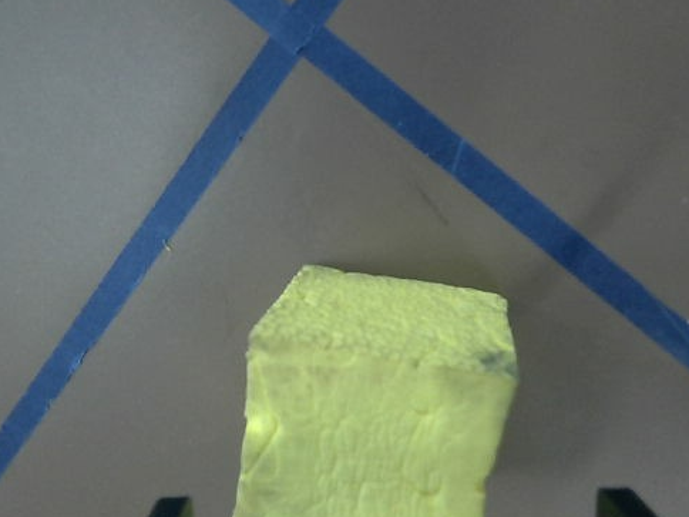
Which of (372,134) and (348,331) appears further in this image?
(372,134)

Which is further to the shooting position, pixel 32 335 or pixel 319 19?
pixel 32 335

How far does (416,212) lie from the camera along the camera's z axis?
18.7cm

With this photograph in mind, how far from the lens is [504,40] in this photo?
171 mm

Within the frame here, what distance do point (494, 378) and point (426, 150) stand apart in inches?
2.84

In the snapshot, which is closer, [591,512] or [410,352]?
[410,352]

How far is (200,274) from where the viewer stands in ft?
0.664

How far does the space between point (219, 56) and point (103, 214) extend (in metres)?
0.061

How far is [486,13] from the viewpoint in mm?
170

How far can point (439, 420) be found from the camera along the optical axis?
139mm

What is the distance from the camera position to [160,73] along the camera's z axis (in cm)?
18.8

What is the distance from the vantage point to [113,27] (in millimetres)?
186

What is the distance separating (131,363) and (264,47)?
10.9 centimetres

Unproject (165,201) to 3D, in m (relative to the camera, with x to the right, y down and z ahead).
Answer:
(-0.054, -0.017, 0.198)

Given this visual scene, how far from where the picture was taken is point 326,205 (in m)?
0.190

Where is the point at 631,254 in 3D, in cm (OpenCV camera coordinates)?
(7.8, -0.1, 18.0)
